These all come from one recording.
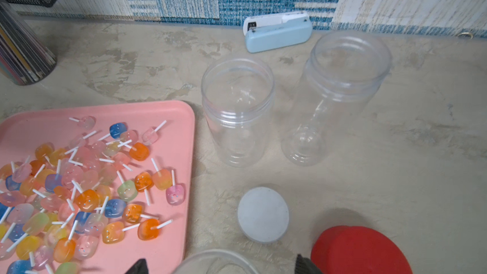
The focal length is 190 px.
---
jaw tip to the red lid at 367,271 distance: 13.6 cm
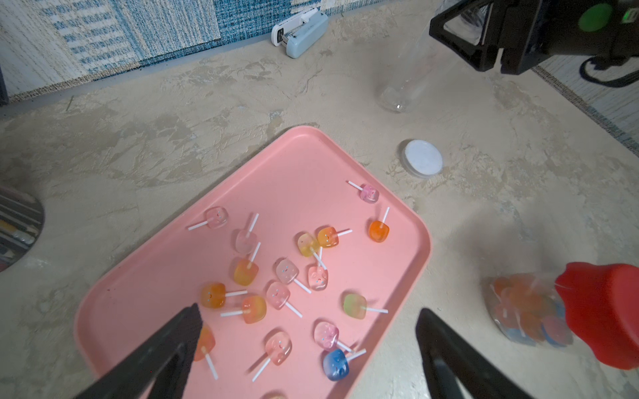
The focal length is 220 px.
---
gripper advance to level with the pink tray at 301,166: 20.4 cm
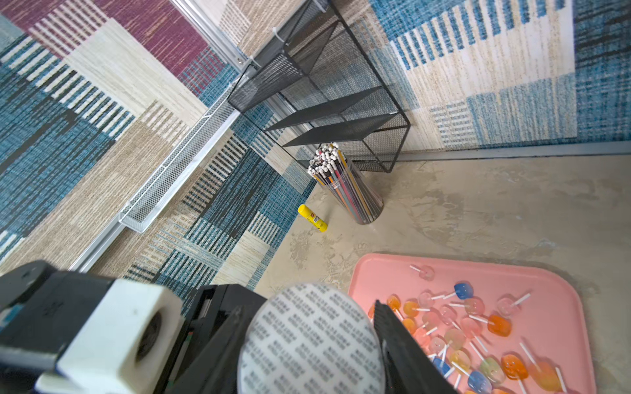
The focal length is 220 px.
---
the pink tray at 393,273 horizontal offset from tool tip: 15.0 cm right
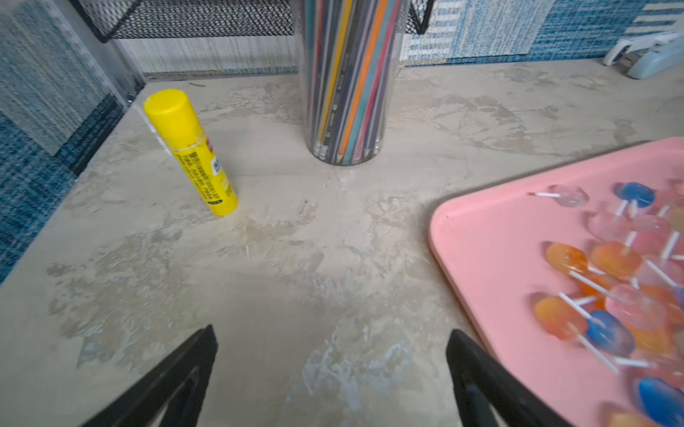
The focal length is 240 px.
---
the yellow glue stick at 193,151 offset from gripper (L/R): 9.0 cm left
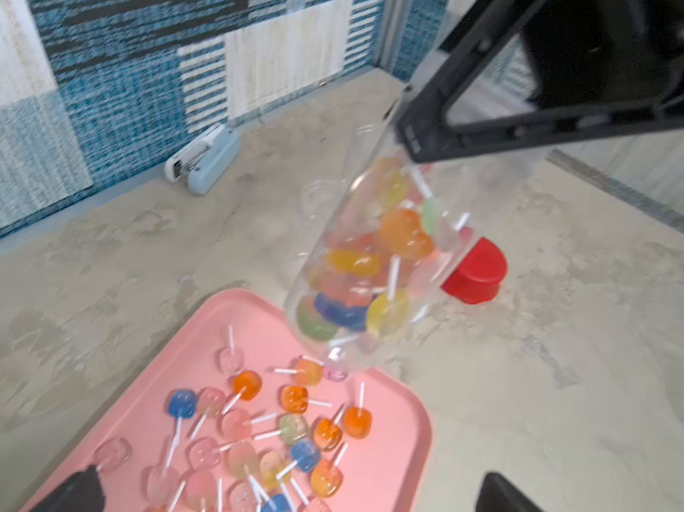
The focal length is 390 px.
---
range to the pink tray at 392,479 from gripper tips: 23.0 cm
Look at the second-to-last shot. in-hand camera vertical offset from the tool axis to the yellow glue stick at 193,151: 4.7 cm up
